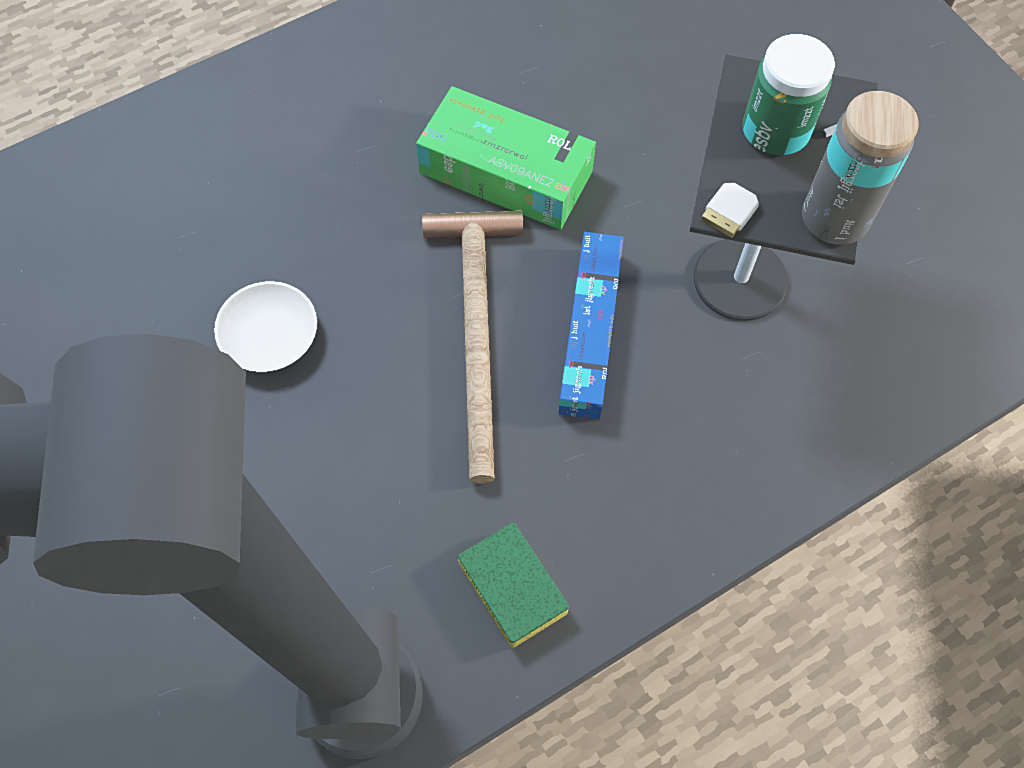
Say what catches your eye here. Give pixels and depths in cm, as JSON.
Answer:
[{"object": "hammer", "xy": [476, 321], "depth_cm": 119.6}, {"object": "box", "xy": [591, 326], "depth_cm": 118.0}]

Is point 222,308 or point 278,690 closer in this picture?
point 278,690

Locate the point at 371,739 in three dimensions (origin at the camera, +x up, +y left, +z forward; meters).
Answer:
(-0.315, 0.124, 1.007)

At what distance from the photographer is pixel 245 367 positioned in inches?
46.20

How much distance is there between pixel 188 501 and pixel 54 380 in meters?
0.093

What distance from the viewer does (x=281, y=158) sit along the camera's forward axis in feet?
4.308

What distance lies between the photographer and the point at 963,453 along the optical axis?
1965mm

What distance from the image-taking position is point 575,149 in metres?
1.252

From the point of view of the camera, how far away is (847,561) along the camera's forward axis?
188.2 cm

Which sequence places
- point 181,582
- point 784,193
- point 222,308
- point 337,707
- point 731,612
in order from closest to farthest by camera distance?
1. point 181,582
2. point 337,707
3. point 784,193
4. point 222,308
5. point 731,612

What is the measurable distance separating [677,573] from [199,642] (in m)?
0.462

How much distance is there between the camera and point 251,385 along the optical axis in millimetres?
1191

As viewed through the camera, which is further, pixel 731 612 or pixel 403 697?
pixel 731 612

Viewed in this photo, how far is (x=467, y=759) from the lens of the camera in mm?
1745

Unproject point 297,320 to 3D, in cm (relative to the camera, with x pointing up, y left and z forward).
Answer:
(6.8, 22.9, 121.7)

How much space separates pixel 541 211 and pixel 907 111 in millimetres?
465

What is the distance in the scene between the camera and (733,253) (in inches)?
49.37

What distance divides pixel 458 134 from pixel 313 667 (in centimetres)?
67.8
